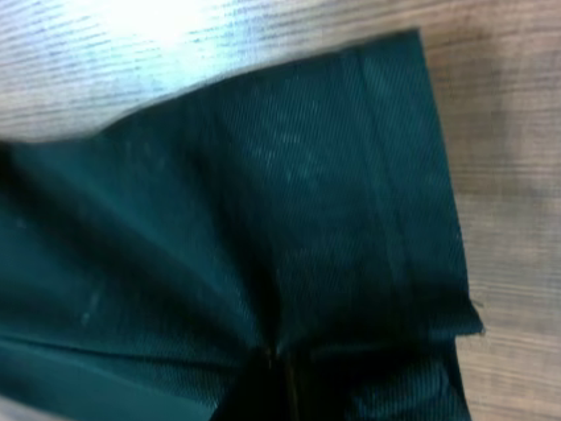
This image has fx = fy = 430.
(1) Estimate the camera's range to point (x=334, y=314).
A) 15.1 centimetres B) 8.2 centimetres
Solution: A) 15.1 centimetres
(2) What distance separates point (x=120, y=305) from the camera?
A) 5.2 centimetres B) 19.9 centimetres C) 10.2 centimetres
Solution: B) 19.9 centimetres
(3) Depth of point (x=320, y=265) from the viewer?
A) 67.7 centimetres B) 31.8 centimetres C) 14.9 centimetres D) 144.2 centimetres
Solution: C) 14.9 centimetres
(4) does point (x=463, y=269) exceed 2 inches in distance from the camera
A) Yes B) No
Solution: A) Yes
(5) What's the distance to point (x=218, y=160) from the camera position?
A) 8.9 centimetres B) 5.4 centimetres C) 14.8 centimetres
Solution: C) 14.8 centimetres
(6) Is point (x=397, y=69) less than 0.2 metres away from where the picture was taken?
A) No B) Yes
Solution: B) Yes
